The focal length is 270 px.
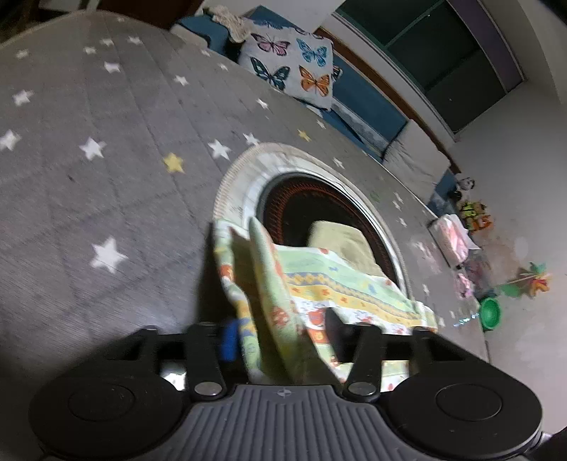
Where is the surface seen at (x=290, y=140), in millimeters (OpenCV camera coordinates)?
(7, -157, 360)

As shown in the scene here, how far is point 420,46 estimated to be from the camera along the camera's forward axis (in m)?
1.750

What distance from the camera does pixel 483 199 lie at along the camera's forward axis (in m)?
1.969

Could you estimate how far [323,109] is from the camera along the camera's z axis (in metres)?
1.377

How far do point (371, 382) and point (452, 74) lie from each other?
3140mm

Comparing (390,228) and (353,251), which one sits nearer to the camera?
(353,251)

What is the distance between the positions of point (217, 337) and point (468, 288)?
693 millimetres

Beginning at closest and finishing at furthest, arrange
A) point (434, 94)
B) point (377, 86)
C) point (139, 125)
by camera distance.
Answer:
point (139, 125) < point (377, 86) < point (434, 94)

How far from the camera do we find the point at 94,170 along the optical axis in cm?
15.7

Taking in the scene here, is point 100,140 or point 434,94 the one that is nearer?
point 100,140

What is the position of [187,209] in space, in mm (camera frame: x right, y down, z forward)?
(-78, -31, 197)

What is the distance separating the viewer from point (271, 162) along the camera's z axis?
305 millimetres

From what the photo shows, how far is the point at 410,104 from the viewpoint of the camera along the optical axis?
2099mm

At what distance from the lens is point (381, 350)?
0.270 feet

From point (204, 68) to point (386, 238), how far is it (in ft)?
1.305

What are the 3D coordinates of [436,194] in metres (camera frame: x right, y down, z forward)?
(1.391, -0.507, 2.111)

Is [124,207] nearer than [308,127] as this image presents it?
Yes

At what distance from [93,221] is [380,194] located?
0.464 m

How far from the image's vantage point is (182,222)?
18.9cm

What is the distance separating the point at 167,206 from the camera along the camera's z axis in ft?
0.611

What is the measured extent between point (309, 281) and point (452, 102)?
3.146 metres

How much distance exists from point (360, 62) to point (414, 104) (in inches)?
32.54

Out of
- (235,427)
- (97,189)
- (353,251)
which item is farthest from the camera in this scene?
(353,251)
